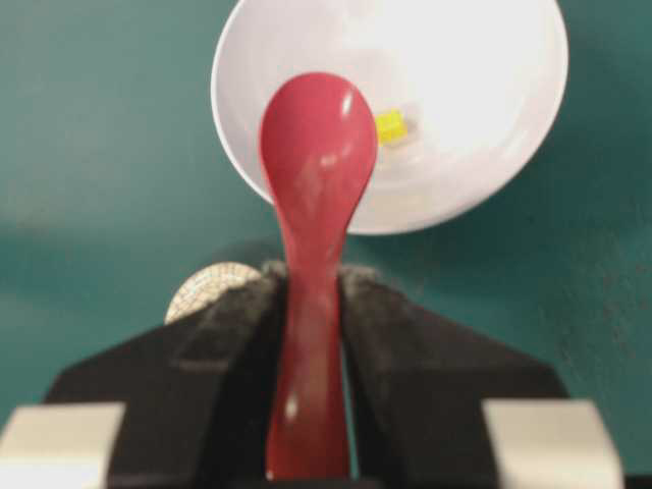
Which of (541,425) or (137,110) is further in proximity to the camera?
(137,110)

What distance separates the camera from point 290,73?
1.100 feet

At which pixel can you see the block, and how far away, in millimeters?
(390, 126), 316 millimeters

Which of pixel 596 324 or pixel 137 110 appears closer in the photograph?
pixel 596 324

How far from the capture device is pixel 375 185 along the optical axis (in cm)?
32.2

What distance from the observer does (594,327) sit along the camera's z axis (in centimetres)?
29.9

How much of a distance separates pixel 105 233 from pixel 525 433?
0.322 metres

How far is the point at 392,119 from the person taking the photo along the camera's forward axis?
317mm

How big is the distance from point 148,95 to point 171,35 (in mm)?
40

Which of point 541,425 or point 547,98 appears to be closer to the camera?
point 541,425

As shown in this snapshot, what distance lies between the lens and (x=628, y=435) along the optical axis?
28.4 centimetres

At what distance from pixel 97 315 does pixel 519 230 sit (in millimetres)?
221

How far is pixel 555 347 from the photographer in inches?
11.80

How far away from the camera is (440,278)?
0.319m

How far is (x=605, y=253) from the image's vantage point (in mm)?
306

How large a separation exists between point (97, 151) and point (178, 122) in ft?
0.166

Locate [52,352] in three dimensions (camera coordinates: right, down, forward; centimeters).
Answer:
(-14.3, 5.3, 35.2)

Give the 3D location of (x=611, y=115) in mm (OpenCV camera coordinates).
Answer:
(142, -68, 324)

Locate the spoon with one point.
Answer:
[314,203]

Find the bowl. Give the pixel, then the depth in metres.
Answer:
(480,92), 0.320 metres
